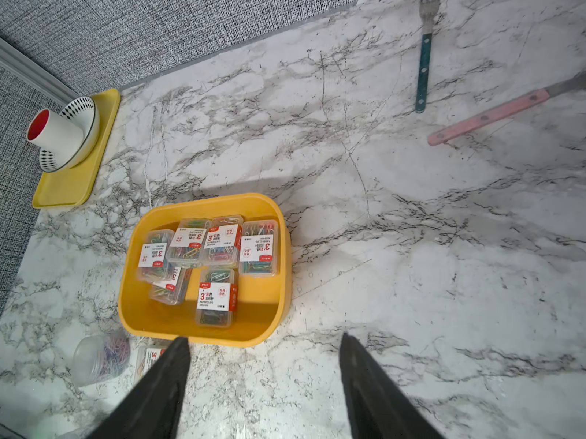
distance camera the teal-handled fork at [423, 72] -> 14.1 inches
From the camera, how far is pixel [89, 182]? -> 20.5 inches
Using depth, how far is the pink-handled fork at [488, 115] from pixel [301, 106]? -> 9.7 inches
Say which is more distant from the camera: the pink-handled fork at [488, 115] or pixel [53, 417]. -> pixel [53, 417]
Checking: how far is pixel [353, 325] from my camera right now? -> 11.7 inches
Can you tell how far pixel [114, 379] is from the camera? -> 14.2 inches
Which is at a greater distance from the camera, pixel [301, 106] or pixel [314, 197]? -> pixel [301, 106]
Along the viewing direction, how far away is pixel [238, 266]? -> 13.2 inches
